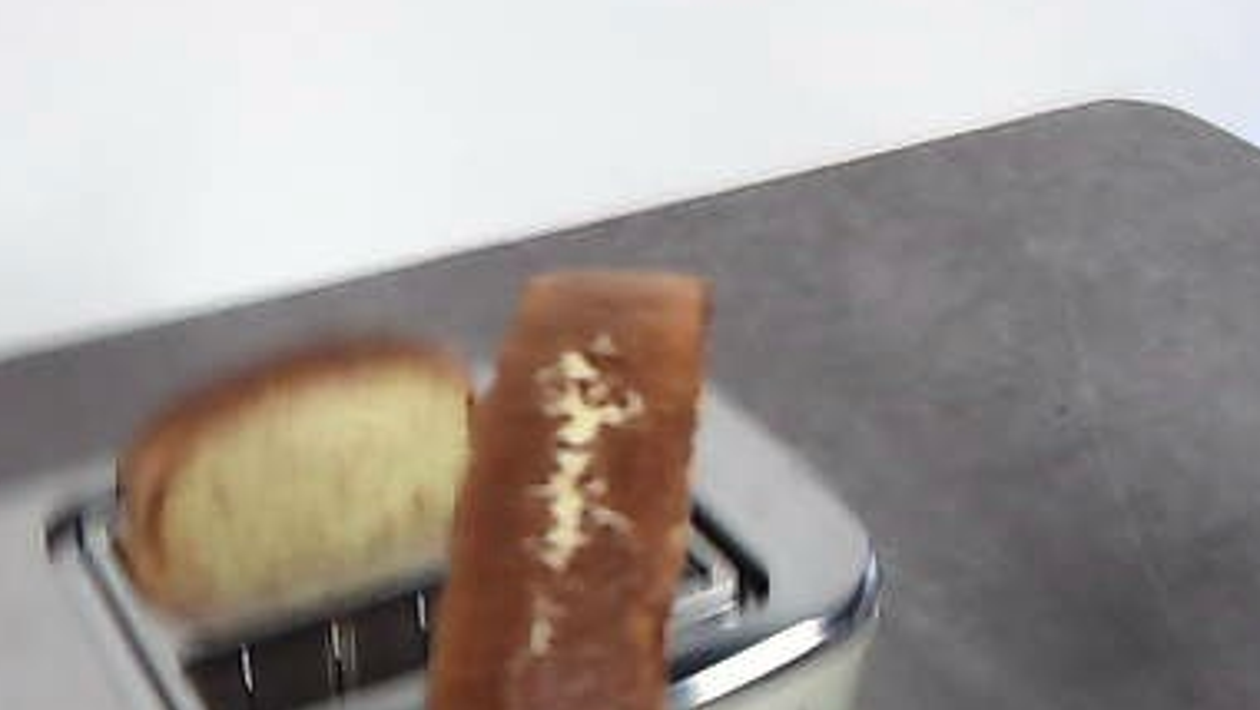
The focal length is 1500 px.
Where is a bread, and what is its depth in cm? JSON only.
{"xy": [300, 479], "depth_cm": 41.0}
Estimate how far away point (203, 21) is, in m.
0.764
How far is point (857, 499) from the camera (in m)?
0.751
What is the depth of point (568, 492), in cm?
10.2
